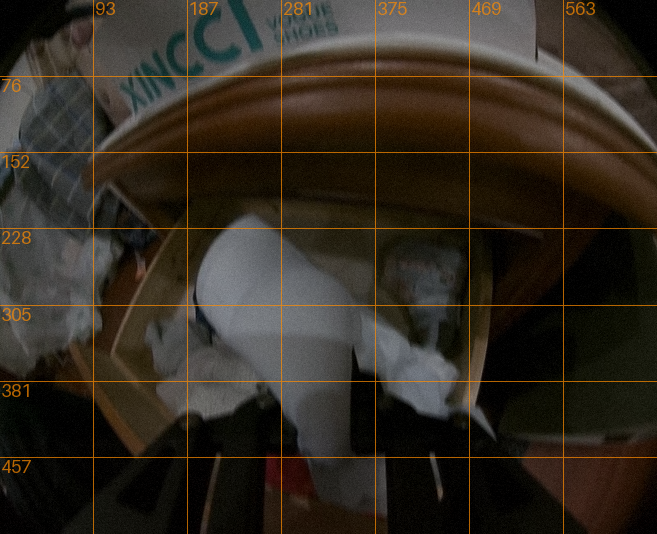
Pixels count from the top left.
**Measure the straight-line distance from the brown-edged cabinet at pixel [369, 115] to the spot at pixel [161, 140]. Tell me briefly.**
approx 4.2 inches

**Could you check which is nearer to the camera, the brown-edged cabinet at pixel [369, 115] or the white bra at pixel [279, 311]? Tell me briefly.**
Closer: the brown-edged cabinet

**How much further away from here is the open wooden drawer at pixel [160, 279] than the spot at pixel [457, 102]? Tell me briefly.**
9.3 inches behind.

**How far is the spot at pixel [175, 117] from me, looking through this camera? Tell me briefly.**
Around 3.4 inches.

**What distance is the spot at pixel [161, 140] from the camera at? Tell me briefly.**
3.7 inches, roughly.

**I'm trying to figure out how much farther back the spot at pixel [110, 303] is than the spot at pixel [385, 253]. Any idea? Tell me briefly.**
19.6 inches farther.

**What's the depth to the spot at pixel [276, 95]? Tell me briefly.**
Somewhere near 2.6 inches.

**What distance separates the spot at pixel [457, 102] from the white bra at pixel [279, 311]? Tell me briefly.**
My estimate is 3.4 inches.

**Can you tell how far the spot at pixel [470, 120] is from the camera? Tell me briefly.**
The camera is 1.9 inches from the spot at pixel [470, 120].

